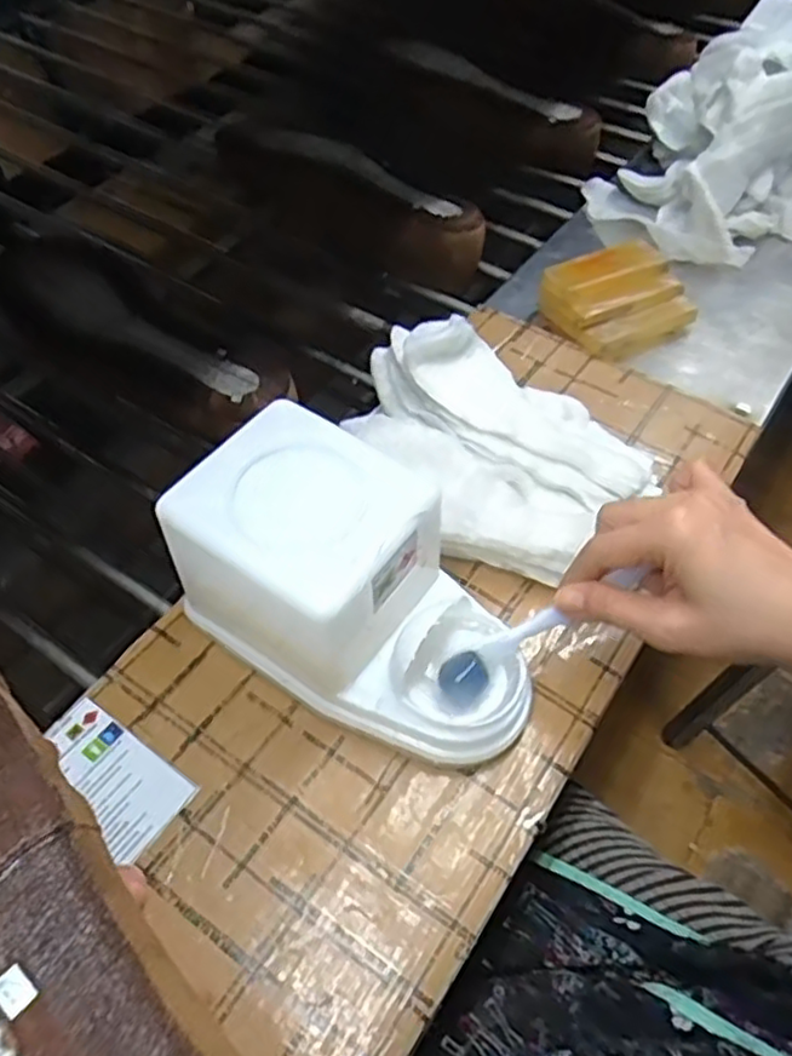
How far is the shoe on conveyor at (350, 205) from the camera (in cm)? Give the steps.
Edges: (215, 137), (479, 263)
True size: about 27.8 cm
Apparent size = sqrt((479 - 215)^2 + (263 - 137)^2) = 293 px
Focal length: about 770 px
Depth = focal length * true size / apparent size = 770 * 27.8 / 293 = 73.1 cm
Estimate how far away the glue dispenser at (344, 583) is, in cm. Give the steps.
Edges: (180, 479), (526, 725)
True size: about 21.7 cm
Apparent size = sqrt((526 - 180)^2 + (725 - 479)^2) = 425 px
Depth = focal length * true size / apparent size = 770 * 21.7 / 425 = 39.3 cm
